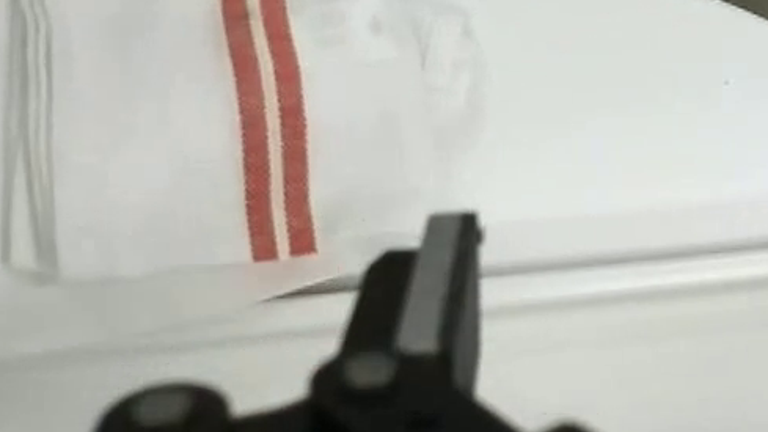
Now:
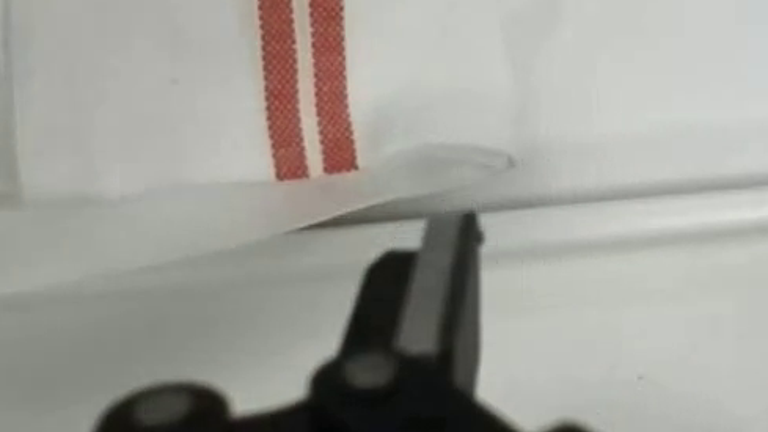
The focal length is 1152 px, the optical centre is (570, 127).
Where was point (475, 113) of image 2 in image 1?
[409, 207]
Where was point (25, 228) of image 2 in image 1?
[59, 300]
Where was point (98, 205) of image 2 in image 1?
[116, 281]
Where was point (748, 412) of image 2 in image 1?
out of view
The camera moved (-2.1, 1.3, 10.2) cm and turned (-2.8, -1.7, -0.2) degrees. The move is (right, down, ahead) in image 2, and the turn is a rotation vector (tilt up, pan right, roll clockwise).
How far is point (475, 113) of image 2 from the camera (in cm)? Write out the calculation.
Same point in image 1: (409, 207)
Lens distortion: small
With the camera's turn undone = (409, 207) rotated by (2.8, 1.7, 0.2) degrees = (444, 150)
Disparity in y = 150 - 113 = 37 px
Pixels from centre = 150 - 127 = 23 px
Depth = (focal length * move down - pixels from centre * move ahead) / disparity = (1152 * 1.3 - 23 * 10.2) / 37 = (1497.6 - 234.6) / 37 = 1263 / 37 = 34.1 cm
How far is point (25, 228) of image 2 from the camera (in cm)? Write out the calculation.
Same point in image 1: (59, 300)
Lens distortion: small
With the camera's turn undone = (59, 300) rotated by (2.8, 1.7, 0.2) degrees = (102, 239)
Disparity in x = 102 - 25 = 77 px
Pixels from centre = 102 - 570 = -468 px
Depth = (focal length * move right - pixels from centre * move ahead) / disparity = (1152 * (-2.1) - (-468) * 10.2) / 77 = (-2419.2 - (-4773.6)) / 77 = 2354.4 / 77 = 30.6 cm
